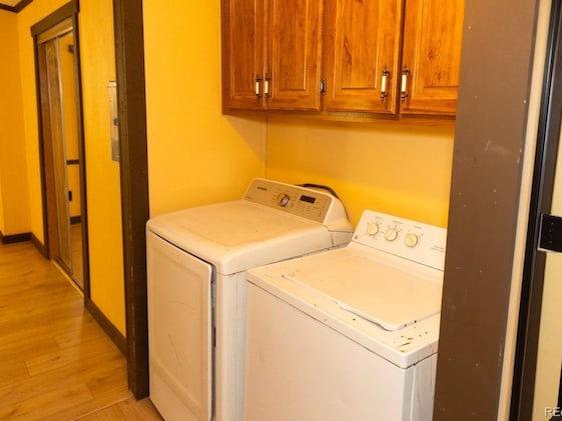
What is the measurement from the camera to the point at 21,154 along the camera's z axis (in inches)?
176

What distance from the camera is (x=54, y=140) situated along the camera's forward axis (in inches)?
153

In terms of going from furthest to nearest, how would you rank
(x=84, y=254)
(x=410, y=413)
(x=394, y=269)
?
(x=84, y=254)
(x=394, y=269)
(x=410, y=413)

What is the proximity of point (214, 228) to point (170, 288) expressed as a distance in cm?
31

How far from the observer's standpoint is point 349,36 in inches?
64.8

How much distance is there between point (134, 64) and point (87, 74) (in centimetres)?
84

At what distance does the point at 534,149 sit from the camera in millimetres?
868

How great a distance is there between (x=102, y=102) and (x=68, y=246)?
1.90 m

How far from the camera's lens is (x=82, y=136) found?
2838 mm

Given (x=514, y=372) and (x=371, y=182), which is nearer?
(x=514, y=372)

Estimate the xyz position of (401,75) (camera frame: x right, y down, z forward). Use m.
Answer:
(0.39, -0.44, 1.50)

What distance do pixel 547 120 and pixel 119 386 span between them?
2283mm

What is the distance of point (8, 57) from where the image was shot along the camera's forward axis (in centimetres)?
424

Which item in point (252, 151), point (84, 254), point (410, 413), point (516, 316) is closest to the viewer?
point (516, 316)

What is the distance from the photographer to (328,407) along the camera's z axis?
130cm

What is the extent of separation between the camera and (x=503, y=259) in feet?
2.85

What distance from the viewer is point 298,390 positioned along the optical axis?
1408 millimetres

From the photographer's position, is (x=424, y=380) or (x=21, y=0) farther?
(x=21, y=0)

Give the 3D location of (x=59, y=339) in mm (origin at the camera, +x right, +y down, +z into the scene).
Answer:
(-1331, 777, 2831)

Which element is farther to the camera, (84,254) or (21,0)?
(21,0)

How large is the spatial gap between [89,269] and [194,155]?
132cm

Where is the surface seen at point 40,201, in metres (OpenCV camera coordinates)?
(-2.14, -0.08, 4.19)

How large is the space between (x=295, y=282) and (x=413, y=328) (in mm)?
422
